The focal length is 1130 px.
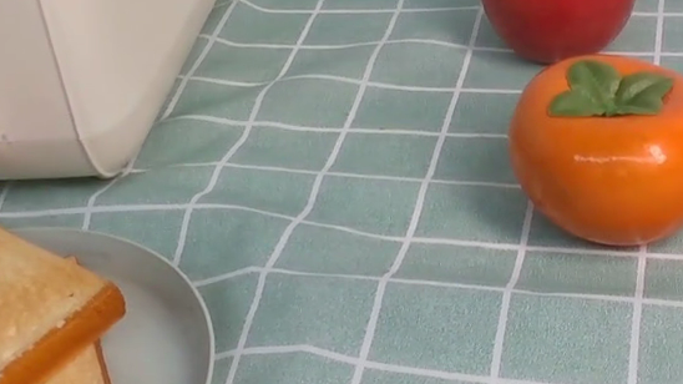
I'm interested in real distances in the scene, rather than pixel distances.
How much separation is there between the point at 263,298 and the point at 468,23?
0.240 metres

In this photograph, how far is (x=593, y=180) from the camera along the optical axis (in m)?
0.412

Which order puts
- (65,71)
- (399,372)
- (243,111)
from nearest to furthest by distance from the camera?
(399,372) < (65,71) < (243,111)

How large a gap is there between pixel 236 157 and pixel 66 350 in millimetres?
154

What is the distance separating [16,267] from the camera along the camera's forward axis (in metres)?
0.430

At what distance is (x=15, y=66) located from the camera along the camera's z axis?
0.469m

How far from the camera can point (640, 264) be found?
432 millimetres

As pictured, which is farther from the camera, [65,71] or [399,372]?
[65,71]

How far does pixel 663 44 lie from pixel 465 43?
0.103 meters

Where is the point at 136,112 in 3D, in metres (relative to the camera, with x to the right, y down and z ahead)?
(-0.091, -0.035, 0.509)

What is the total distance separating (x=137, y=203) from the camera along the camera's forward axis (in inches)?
20.00

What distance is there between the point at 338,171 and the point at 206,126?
84 mm

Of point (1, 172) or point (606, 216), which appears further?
point (1, 172)

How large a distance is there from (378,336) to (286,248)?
67 millimetres

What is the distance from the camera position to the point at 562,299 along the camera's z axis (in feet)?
1.363

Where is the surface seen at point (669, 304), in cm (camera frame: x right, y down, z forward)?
(12.0, 4.1, 40.8)

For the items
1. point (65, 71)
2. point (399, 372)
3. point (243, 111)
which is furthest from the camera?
point (243, 111)

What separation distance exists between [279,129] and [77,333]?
0.579 feet

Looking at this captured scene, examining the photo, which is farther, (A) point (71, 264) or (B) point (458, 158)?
(B) point (458, 158)

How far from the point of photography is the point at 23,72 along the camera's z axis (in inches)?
18.51

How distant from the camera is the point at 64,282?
420 mm

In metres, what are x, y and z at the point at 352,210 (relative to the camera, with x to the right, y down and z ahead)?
(0.005, 0.008, 0.491)

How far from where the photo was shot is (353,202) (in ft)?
1.621
